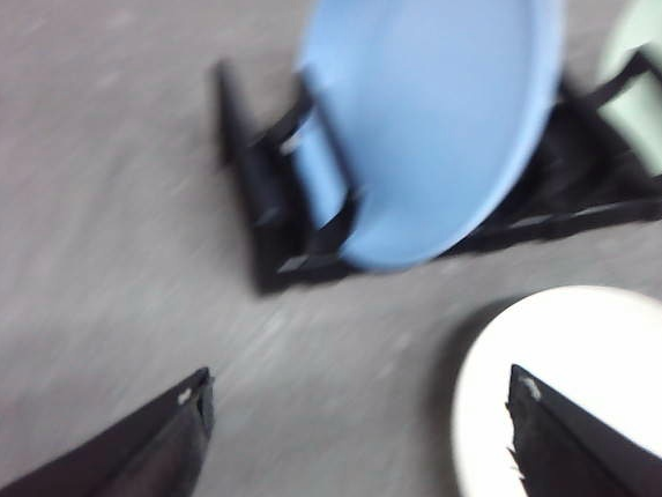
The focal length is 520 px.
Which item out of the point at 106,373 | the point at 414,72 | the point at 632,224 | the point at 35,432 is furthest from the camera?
the point at 632,224

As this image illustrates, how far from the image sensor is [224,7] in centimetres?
47.8

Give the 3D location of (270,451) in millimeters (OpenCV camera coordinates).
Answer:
(-31, 104, 271)

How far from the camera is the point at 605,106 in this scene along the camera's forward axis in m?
0.426

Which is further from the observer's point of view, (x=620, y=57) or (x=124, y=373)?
(x=620, y=57)

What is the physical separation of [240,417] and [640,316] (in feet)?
0.843

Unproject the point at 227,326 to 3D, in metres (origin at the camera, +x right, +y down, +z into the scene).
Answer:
(-0.060, 0.045, 0.307)

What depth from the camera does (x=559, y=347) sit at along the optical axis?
325 mm

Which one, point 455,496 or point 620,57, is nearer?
point 455,496

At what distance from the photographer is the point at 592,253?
14.71 inches

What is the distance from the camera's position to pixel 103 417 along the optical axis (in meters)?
0.270

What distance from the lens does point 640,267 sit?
0.372 meters

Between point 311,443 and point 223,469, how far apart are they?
0.045m

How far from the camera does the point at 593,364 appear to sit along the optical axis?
322mm

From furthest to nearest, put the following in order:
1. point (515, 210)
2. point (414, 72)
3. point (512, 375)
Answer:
1. point (515, 210)
2. point (414, 72)
3. point (512, 375)

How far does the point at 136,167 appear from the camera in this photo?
14.31 inches

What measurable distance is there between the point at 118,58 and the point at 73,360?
24.8 centimetres

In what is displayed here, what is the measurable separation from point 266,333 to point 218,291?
0.039 m

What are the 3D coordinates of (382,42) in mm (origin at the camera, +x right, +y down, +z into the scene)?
(33, -130, 332)

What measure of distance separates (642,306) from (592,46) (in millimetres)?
316

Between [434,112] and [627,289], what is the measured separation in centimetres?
19.7

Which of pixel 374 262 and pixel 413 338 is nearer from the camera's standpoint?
pixel 374 262

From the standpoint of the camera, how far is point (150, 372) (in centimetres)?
28.6
